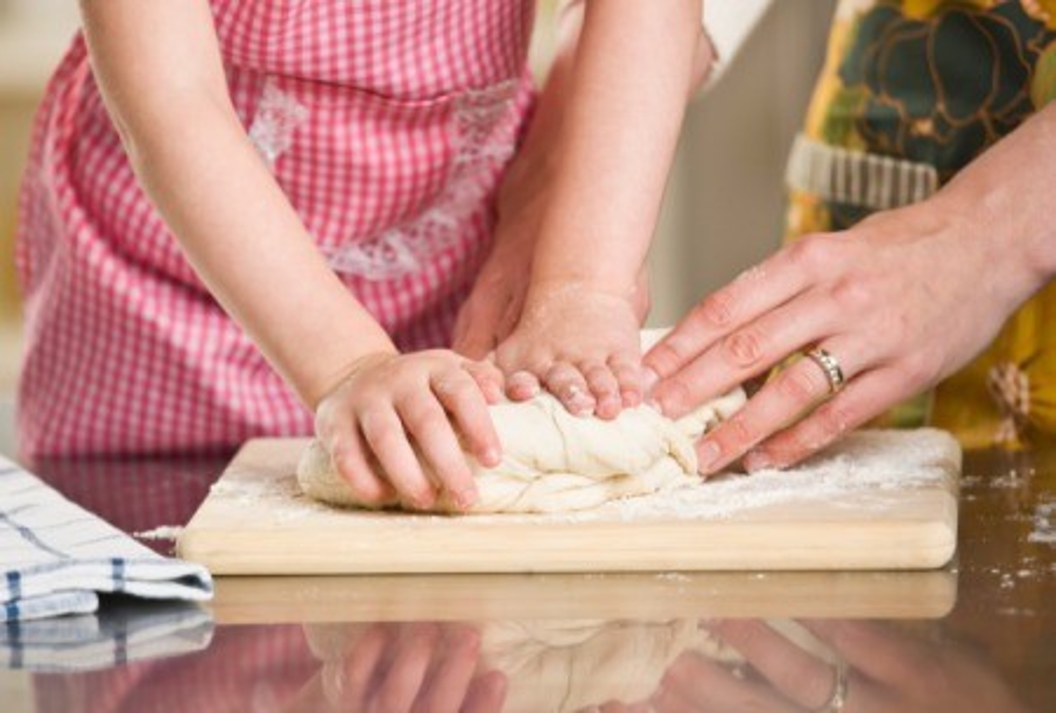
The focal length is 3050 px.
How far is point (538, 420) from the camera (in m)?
1.515
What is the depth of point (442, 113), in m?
1.820
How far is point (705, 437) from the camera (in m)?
1.585
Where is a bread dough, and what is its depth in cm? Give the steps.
Location: (562, 456)
Opposite edges: (303, 489), (740, 404)
Size in the image = √((740 - 303)² + (489 - 404)²) = 445 px
Real size ≈ 22.0 cm
Depth = focal length · real size / size in the image = 3050 · 22.0 / 445 = 150.8 cm
